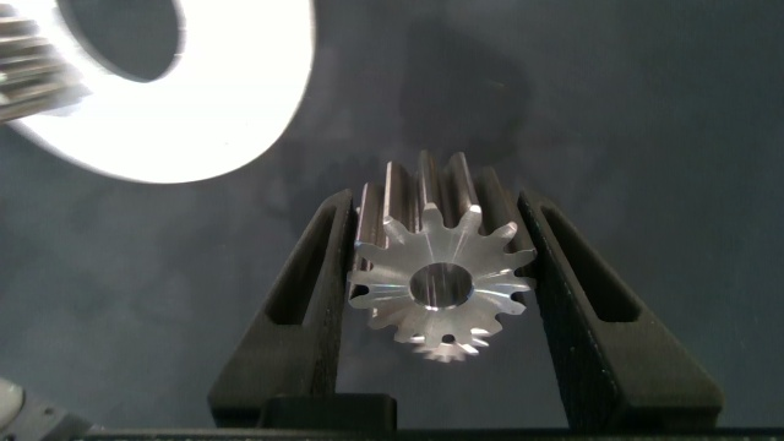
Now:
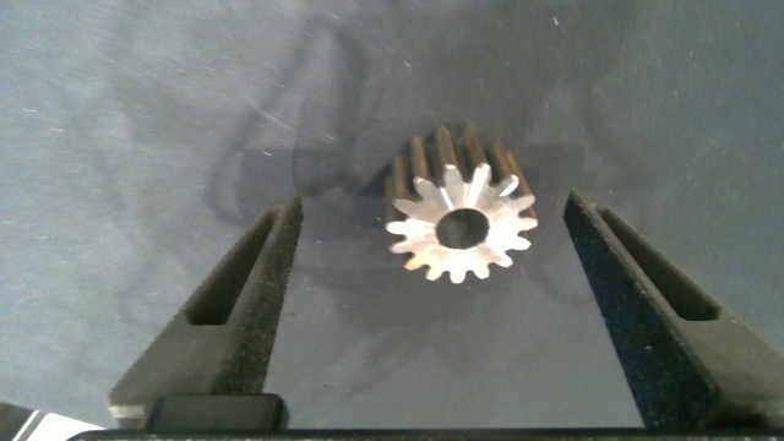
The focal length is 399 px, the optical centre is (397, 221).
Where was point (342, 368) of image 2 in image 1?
hidden
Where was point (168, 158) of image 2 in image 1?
hidden
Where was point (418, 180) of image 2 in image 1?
moved
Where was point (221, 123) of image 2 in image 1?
hidden
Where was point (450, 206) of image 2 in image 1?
moved
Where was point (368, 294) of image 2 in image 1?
[384, 362]
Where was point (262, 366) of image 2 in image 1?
on the gripper
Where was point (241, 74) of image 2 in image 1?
hidden
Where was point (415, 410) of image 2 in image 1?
out of view
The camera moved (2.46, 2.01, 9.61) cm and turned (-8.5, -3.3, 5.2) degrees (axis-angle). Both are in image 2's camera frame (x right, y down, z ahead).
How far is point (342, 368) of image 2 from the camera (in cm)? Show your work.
In image 1: hidden, so can't triangulate
Estimated depth ≈ 19.4 cm
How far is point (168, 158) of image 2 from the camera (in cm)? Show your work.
In image 1: hidden, so can't triangulate
Estimated depth ≈ 12.5 cm
